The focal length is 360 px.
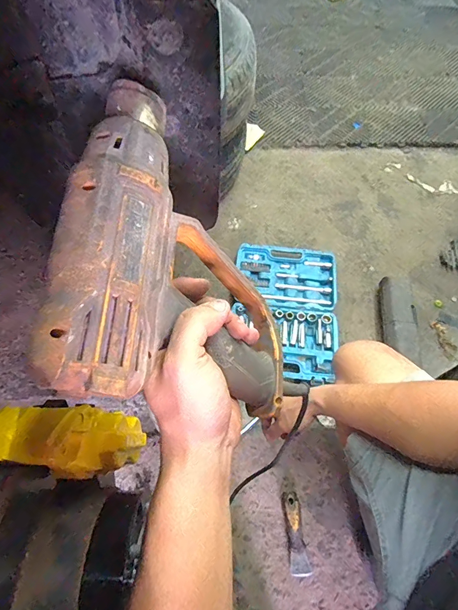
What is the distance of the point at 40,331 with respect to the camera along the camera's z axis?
19.3 cm

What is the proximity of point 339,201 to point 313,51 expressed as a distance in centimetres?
80.3

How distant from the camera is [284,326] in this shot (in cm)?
93.6

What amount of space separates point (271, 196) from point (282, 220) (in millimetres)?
104

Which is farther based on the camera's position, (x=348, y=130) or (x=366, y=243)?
(x=348, y=130)

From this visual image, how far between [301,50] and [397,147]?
0.648 meters

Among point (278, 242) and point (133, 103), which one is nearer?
point (133, 103)

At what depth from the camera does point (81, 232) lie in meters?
0.209

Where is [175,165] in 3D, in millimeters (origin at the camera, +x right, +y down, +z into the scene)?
(-68, -174, 460)

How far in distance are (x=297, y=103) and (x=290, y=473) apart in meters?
1.266

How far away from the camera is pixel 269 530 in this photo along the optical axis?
2.391 ft

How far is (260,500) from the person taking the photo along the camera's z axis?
0.756 m

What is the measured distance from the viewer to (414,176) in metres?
1.243

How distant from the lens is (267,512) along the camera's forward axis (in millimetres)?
747

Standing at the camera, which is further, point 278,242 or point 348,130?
point 348,130

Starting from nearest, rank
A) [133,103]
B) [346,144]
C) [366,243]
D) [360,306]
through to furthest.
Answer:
[133,103] < [360,306] < [366,243] < [346,144]

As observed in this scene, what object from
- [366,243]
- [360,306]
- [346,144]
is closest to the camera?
[360,306]

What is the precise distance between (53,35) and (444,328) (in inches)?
39.96

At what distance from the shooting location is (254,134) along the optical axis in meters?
1.291

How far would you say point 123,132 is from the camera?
24.7 centimetres

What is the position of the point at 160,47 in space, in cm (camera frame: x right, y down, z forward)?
(-5.8, -21.6, 31.1)

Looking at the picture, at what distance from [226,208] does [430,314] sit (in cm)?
65.6

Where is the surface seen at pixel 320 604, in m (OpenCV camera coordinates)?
(0.169, 0.558, 0.664)
